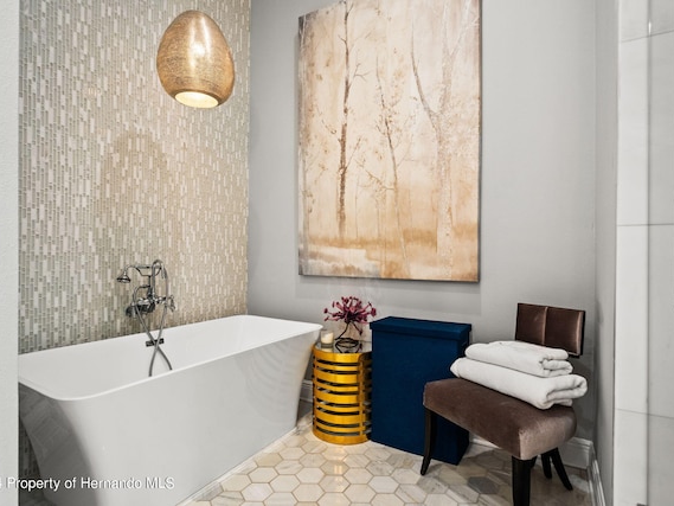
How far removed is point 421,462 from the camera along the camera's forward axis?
215 cm

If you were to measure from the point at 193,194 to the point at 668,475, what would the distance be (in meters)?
2.67

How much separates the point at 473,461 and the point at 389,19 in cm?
255

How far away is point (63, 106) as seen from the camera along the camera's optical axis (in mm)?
2084

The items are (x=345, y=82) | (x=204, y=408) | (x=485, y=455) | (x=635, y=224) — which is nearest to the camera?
(x=635, y=224)

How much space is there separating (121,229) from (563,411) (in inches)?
92.1

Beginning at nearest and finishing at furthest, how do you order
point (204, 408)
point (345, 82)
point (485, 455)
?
point (204, 408) < point (485, 455) < point (345, 82)

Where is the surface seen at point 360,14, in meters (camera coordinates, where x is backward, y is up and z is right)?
(-2.70, 1.51, 0.15)

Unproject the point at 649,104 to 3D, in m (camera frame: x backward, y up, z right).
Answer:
(-1.19, 0.41, 0.88)

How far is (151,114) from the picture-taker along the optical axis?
8.26ft

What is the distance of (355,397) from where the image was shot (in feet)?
7.86

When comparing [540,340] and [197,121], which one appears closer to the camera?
[540,340]

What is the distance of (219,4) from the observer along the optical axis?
9.78 ft

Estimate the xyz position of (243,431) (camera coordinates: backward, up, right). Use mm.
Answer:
(-2090, -881, -461)

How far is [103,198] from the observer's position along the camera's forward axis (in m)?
2.28

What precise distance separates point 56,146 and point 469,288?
7.38ft

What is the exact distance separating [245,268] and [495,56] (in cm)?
218

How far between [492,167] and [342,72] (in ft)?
3.84

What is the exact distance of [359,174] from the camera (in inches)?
107

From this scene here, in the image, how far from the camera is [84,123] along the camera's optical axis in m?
2.17

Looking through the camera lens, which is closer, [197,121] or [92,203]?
[92,203]

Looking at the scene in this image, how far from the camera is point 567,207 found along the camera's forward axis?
2.13 metres

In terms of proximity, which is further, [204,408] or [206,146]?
[206,146]
